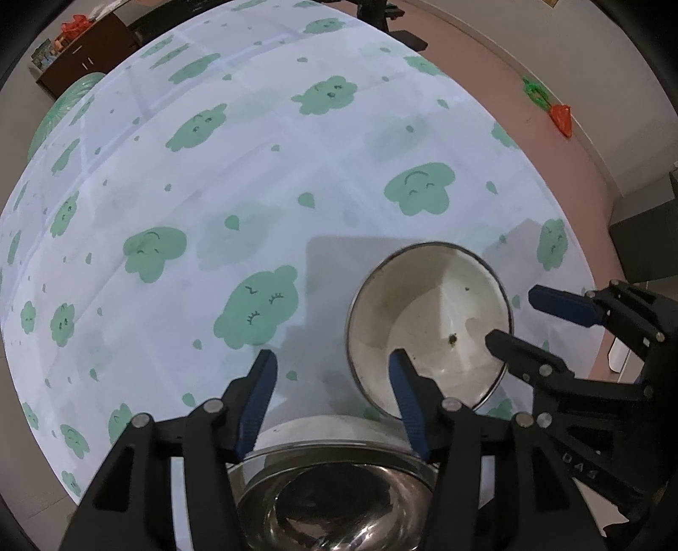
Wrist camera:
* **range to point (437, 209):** 0.188 m.
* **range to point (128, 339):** 0.168 m.
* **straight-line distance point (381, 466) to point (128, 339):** 0.213 m.
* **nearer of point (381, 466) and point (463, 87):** Point (381, 466).
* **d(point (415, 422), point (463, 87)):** 0.338 m.
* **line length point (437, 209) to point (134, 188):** 0.274 m.
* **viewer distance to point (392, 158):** 0.190 m.
